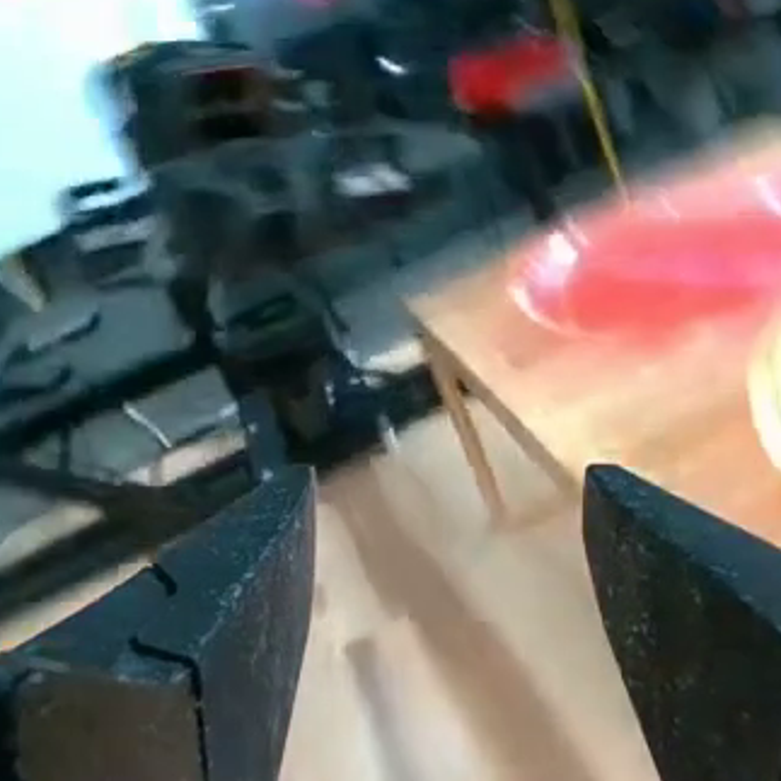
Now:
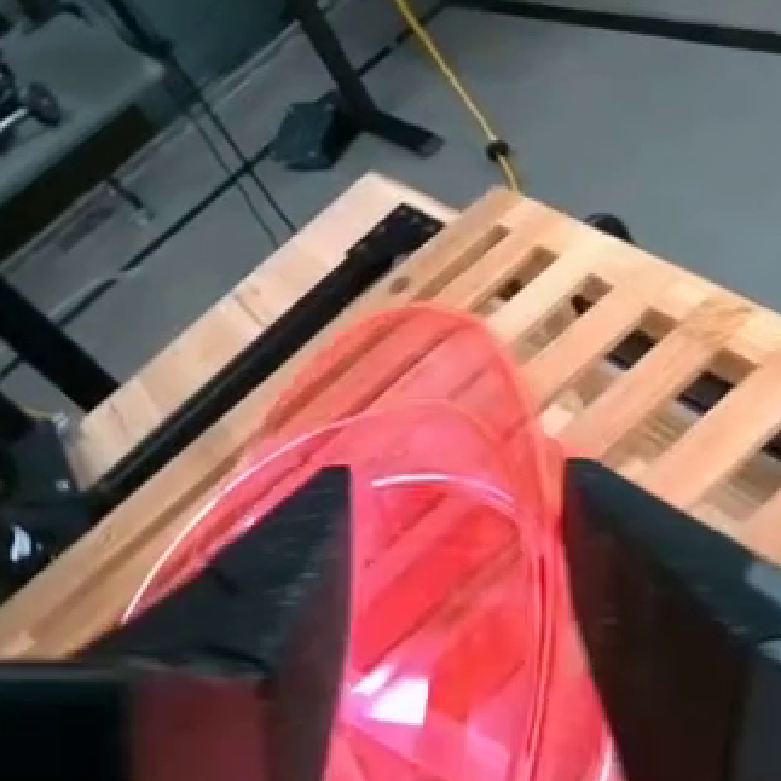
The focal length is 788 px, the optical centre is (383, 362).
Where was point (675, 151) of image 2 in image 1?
out of view
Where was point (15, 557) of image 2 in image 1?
[324, 401]
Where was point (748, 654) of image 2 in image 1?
on the gripper
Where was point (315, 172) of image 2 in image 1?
hidden
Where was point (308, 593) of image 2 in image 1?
on the gripper
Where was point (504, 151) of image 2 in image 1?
hidden
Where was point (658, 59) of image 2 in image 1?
out of view
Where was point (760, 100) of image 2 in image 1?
out of view
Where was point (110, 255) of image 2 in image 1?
hidden
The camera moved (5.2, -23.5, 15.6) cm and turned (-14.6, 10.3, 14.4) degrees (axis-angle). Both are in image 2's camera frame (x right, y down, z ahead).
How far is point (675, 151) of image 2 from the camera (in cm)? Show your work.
Match in image 1: out of view, so can't triangulate
Depth by eye ≈ 180.2 cm
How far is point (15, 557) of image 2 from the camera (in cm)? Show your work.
Match in image 1: (324, 401)
Lens distortion: small
Corrected for the turn = (324, 401) rotated by (14.6, -10.3, -14.4) degrees = (163, 230)
Disparity in y = 230 − 557 = -327 px
Pixels from centre = 230 − 362 = -132 px
Depth = (focal length × move down − pixels from centre × move ahead) / disparity = (788 × (-23.5) − (-132) × 15.6) / (-327) = (-18518 − (-2059.2)) / (-327) = -16458.8 / (-327) = 50.3 cm
